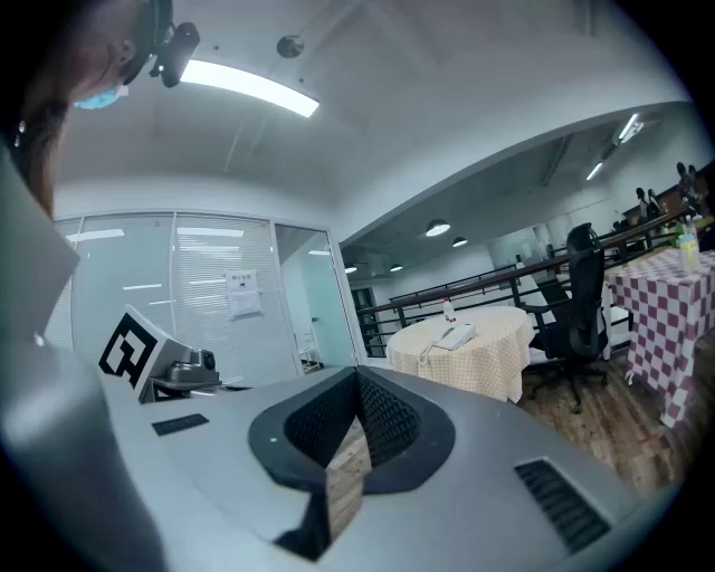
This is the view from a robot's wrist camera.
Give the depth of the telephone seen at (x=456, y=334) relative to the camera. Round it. 80 centimeters.
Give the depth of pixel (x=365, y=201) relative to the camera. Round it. 238 centimeters.
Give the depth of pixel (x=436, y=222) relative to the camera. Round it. 313 centimeters.
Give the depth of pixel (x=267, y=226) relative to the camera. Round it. 191 centimeters.
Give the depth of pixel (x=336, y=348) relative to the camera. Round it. 262 centimeters.
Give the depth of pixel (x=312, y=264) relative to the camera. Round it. 279 centimeters.
